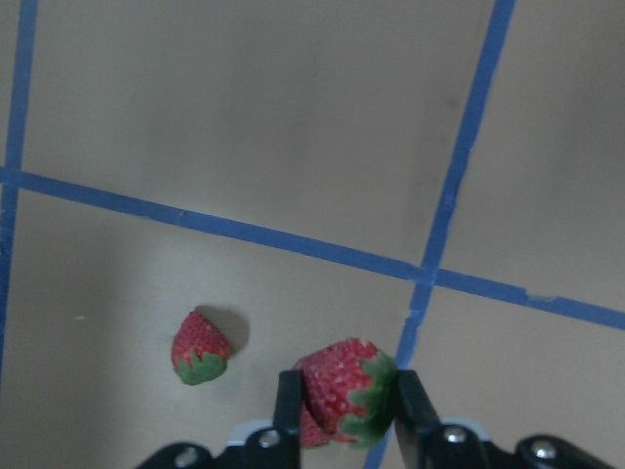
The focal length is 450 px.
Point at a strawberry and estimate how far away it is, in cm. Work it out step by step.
Position in the image: (200, 349)
Edge pixels: (178, 375), (217, 329)
Size in pixels = sqrt((217 - 178)^2 + (375 - 329)^2) = 60 px
Real size: about 3.0 cm
Depth = focal length * real size / size in pixels = 450 * 3.0 / 60 = 22.5 cm
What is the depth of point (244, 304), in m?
0.258
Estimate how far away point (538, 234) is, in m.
0.240
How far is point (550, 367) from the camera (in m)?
0.253
